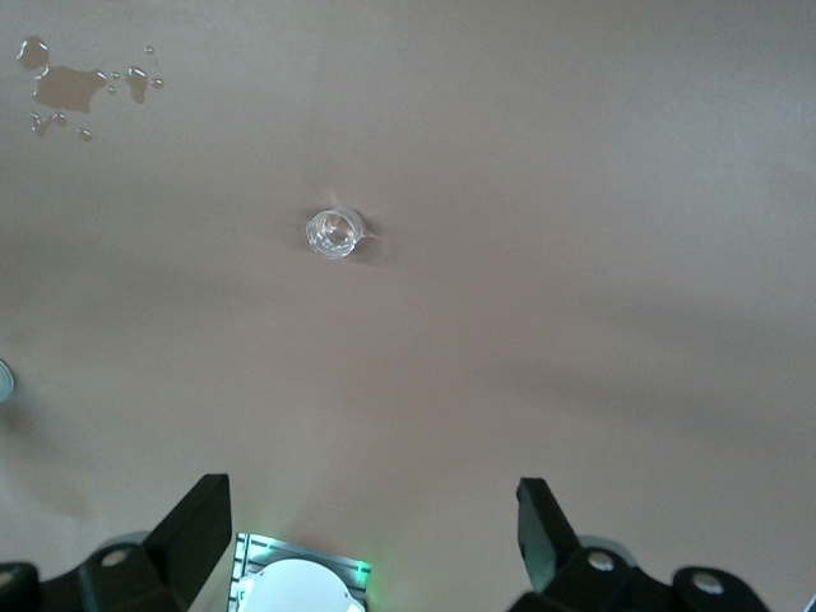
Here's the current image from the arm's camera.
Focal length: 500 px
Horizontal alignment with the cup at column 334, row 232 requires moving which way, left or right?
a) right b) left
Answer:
b
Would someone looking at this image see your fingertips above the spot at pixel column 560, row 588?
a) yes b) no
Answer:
a
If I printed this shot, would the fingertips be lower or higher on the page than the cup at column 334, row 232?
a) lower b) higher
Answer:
a
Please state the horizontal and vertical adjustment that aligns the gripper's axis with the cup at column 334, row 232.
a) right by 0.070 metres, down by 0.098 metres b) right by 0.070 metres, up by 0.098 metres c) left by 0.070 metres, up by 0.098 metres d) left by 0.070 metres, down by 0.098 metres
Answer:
c
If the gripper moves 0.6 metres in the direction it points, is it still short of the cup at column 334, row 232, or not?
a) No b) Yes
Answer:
a
